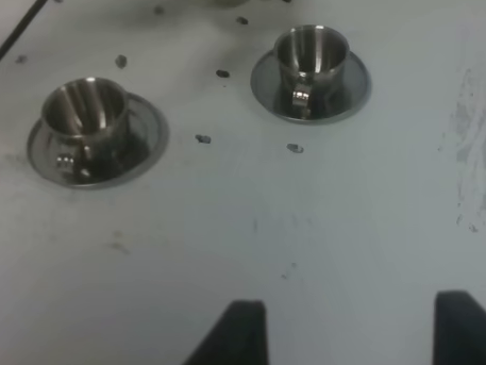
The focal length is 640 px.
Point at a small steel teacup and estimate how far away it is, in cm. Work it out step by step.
Pixel: (84, 115)
Edges: (75, 81), (104, 165)
Size in pixels = √((104 - 75)² + (165 - 81)²) = 89 px
Actual size ≈ 6.6 cm
Distance from the camera = focal length · actual size / size in pixels = 640 · 6.6 / 89 = 47.5 cm
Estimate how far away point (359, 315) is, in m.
0.393
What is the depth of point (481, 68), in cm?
54.0
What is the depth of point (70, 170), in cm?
45.0
